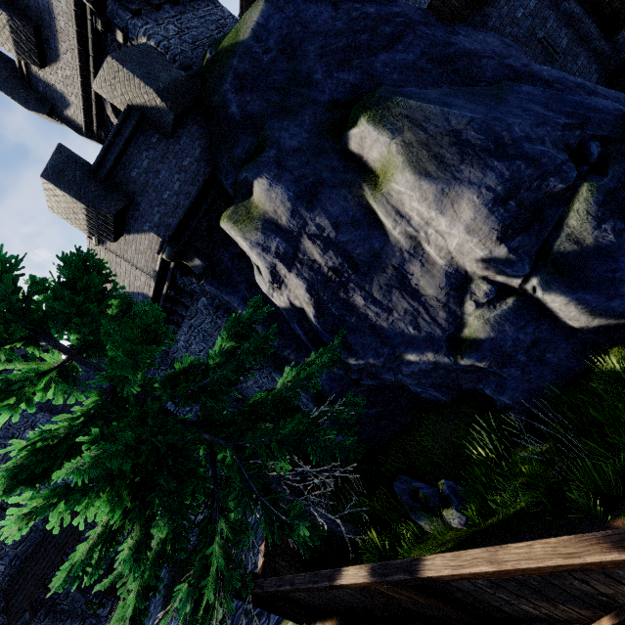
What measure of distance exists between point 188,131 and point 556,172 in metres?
8.63

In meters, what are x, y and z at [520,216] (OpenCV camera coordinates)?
(3.65, -1.68, 5.49)

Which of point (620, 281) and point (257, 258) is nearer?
point (620, 281)

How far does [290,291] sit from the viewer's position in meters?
7.69

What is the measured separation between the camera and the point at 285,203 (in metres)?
7.30

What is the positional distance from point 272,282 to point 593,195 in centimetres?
630

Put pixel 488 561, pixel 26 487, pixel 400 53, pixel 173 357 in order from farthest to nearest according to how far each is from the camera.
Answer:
pixel 173 357 → pixel 400 53 → pixel 26 487 → pixel 488 561

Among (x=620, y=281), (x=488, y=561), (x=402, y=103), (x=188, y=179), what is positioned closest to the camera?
(x=488, y=561)

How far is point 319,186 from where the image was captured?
7110 millimetres

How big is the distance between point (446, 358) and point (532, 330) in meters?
1.62

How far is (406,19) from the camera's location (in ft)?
26.3

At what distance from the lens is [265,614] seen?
6.41m

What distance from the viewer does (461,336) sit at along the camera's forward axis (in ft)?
20.8

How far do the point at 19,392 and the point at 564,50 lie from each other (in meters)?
15.9

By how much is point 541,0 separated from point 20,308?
593 inches

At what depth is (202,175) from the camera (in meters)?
8.91

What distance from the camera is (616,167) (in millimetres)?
5303

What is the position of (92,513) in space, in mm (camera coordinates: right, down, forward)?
(-2745, 2500, 3893)

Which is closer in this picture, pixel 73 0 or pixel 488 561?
pixel 488 561

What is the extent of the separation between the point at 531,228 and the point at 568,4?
366 inches

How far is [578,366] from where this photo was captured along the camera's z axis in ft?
19.0

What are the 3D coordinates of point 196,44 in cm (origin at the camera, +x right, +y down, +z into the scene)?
(-390, -896, 1047)

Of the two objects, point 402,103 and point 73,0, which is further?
point 73,0
